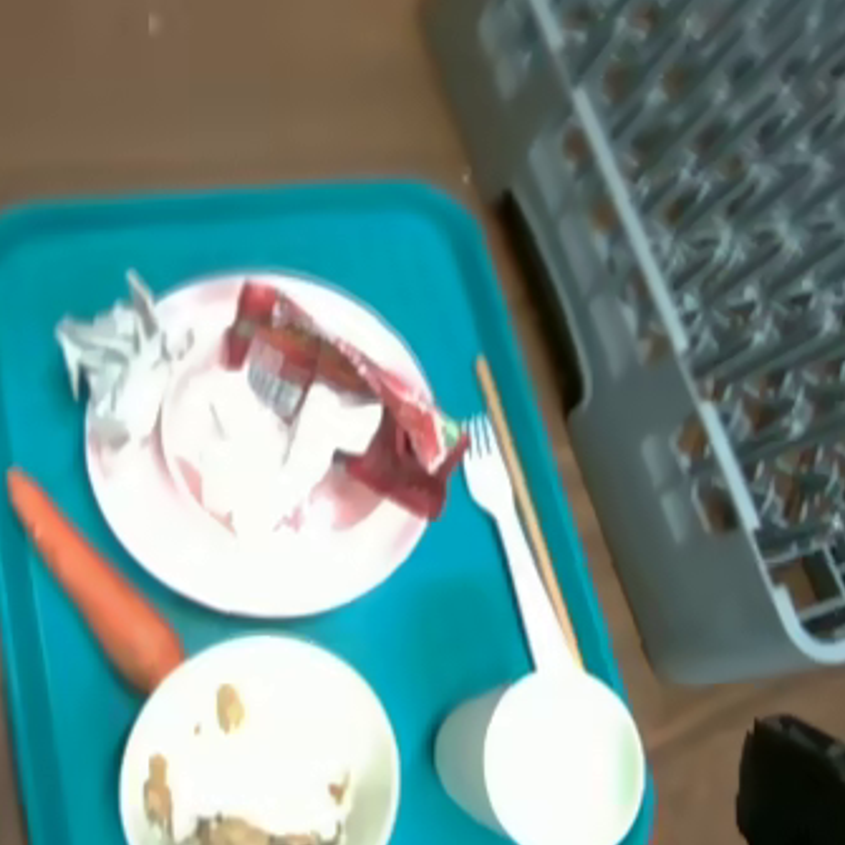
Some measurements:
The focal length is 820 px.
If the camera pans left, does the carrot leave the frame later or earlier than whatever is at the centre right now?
Later.

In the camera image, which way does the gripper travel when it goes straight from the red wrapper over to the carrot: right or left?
Left.

